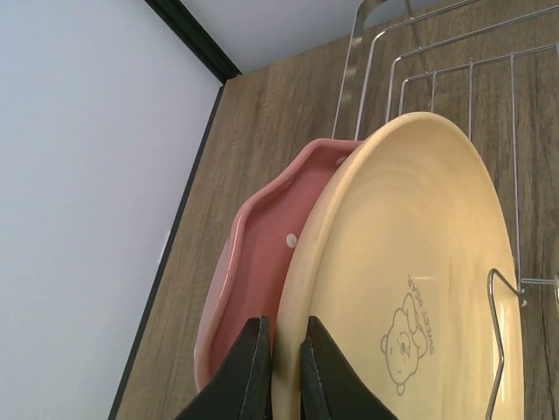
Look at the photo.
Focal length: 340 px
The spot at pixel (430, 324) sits 0.166 meters from the camera.
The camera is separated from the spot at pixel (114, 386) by 0.423 meters.
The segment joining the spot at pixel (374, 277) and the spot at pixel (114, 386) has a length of 0.422 meters.
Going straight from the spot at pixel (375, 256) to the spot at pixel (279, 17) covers 0.488 meters.
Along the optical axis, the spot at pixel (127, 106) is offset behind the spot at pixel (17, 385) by 0.125 meters.
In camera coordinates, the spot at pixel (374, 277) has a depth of 0.140 meters.
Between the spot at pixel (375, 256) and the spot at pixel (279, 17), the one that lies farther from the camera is the spot at pixel (279, 17).
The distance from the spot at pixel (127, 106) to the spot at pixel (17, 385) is 0.349 meters.
